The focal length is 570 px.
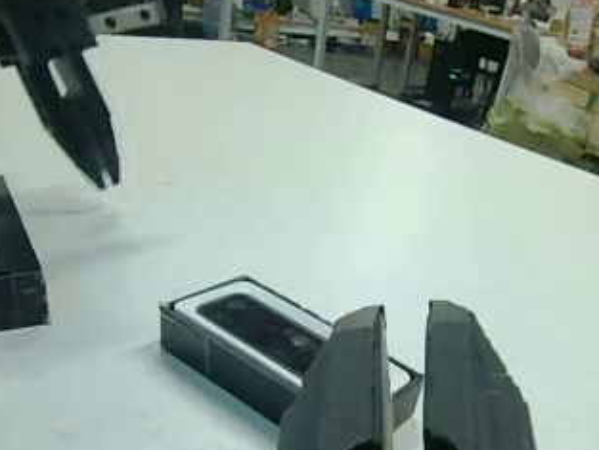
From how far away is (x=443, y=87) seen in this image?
3.73m

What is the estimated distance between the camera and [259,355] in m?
0.23

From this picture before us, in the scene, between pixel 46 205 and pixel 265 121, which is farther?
pixel 265 121

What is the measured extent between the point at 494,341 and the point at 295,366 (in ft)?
0.43

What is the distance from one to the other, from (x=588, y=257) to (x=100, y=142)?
346mm

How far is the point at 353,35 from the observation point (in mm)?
4747

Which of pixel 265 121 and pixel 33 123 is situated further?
pixel 265 121

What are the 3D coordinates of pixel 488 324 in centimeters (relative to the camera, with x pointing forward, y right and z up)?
(31.0, 10.7, -5.5)

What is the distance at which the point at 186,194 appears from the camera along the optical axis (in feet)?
1.40

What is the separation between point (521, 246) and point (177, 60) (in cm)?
56.9

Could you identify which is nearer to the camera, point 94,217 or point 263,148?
point 94,217

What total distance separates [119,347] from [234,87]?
53.5cm

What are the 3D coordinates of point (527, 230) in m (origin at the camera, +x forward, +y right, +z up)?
(0.456, 0.187, -0.002)

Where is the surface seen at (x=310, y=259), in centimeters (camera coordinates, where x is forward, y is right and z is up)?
(36.0, 0.7, -2.1)

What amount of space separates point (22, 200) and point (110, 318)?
14.3 centimetres

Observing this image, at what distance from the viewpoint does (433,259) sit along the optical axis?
38.2 cm

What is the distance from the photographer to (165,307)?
250 mm

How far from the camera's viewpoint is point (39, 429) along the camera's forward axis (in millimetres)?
208

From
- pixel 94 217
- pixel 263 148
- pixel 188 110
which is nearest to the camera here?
pixel 94 217

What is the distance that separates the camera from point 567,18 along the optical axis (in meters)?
3.03

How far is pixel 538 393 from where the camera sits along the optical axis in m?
0.25

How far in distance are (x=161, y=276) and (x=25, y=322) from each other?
71 mm

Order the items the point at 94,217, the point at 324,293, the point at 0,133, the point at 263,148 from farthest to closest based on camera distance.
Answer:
1. the point at 263,148
2. the point at 0,133
3. the point at 94,217
4. the point at 324,293
